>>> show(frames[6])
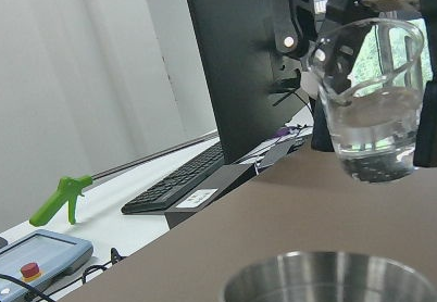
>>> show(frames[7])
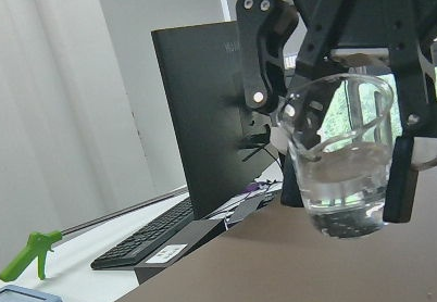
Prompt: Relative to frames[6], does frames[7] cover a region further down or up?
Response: Up.

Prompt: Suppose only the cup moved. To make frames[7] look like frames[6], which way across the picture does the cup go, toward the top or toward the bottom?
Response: Toward the top.

